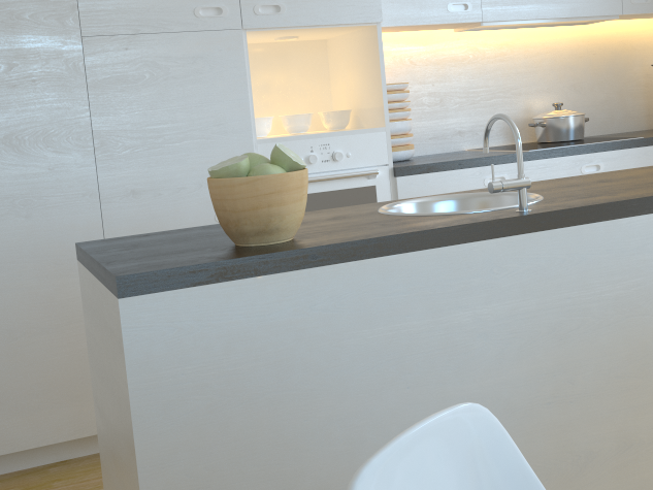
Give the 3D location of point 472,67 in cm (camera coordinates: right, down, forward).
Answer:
(74, -89, 453)

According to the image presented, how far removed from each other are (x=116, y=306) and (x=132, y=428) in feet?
0.71

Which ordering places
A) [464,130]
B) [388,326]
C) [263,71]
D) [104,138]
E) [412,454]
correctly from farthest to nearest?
[464,130] > [263,71] > [104,138] > [388,326] > [412,454]

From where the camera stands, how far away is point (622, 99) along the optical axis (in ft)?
16.1

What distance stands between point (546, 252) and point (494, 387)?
0.31 meters

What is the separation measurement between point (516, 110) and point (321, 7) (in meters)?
1.48

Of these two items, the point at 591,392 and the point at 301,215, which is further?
the point at 591,392

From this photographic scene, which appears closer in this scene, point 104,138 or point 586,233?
point 586,233

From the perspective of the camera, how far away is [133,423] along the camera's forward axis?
1.65 m

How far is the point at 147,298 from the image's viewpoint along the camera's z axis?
1.63m

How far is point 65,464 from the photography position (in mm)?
3448

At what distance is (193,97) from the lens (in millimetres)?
3439

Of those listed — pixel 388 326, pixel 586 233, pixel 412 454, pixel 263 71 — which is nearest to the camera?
pixel 412 454

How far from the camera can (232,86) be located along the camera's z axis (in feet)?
11.4

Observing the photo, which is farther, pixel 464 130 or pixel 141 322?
pixel 464 130

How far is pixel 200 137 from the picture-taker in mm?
3465

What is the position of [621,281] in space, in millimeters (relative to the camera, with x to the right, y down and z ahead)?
(657, 80, 2021)

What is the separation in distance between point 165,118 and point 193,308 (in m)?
1.87

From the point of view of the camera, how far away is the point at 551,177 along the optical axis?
4.07 meters

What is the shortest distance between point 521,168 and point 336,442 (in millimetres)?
699

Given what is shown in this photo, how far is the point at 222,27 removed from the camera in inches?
136

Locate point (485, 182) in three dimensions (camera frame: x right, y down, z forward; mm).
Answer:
(691, -274, 3943)

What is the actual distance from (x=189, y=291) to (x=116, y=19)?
1946 mm
